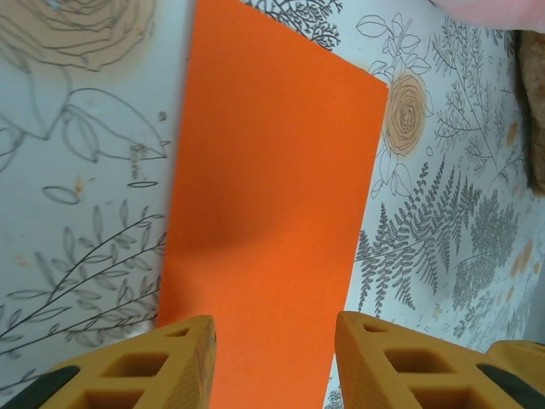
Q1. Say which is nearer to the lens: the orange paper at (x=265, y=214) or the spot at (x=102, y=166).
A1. The spot at (x=102, y=166)

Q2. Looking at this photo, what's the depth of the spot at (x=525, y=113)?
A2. 28.7 cm

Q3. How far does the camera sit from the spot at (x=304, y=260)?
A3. 13.7 cm

